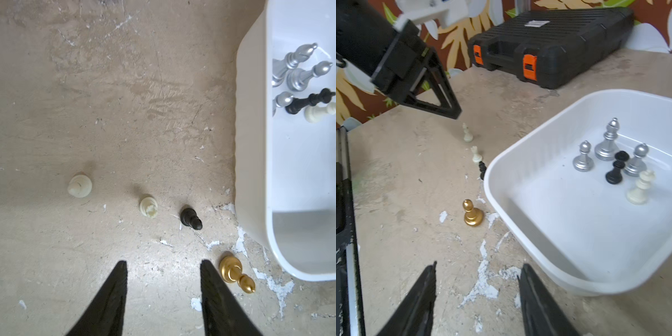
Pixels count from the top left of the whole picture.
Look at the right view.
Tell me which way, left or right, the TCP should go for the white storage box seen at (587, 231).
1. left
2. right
2. right
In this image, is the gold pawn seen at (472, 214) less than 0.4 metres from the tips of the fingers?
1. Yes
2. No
1. Yes
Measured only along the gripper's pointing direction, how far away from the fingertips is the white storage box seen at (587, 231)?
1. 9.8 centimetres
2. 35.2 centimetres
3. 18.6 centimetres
1. 9.8 centimetres
